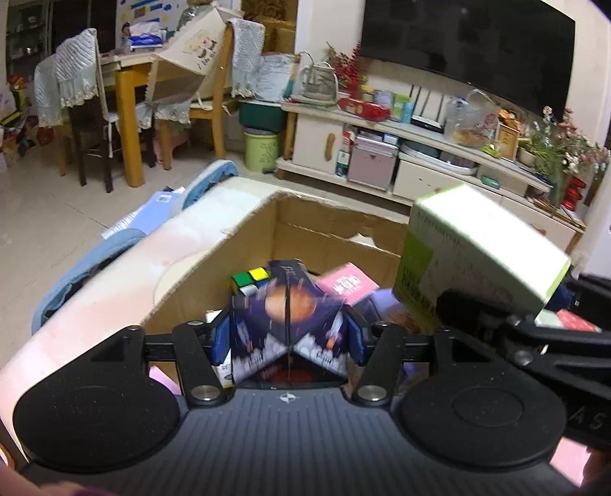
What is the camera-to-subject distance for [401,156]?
45.48 inches

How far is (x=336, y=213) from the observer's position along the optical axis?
0.30 meters

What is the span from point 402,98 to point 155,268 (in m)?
1.33

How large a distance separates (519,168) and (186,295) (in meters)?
1.43

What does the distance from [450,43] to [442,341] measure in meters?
1.52

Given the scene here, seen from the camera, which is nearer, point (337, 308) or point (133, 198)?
point (337, 308)

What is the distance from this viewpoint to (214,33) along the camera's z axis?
1.01 metres

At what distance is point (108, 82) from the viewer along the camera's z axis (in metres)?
1.02

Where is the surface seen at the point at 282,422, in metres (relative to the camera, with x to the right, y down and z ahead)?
(-0.003, 0.037, 0.052)

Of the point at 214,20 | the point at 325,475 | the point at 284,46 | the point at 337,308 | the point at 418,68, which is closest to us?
the point at 325,475

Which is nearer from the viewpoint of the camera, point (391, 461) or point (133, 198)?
point (391, 461)

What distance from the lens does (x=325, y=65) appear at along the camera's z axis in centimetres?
121.4

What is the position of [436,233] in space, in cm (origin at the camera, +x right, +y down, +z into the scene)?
(6.1, -0.6, 11.5)

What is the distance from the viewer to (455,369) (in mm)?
62

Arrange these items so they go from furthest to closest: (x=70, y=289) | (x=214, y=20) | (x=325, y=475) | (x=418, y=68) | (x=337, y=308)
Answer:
(x=418, y=68)
(x=214, y=20)
(x=70, y=289)
(x=337, y=308)
(x=325, y=475)

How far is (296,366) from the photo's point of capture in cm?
11.3

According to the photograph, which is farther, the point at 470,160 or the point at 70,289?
the point at 470,160

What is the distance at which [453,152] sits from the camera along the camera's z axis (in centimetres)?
106.0

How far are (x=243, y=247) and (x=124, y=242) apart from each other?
0.20m

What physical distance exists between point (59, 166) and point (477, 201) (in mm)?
2358

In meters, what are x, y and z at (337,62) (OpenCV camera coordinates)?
(0.205, -0.956, 1.258)

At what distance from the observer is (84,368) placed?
0.06 metres

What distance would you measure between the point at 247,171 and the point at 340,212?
1.36 meters
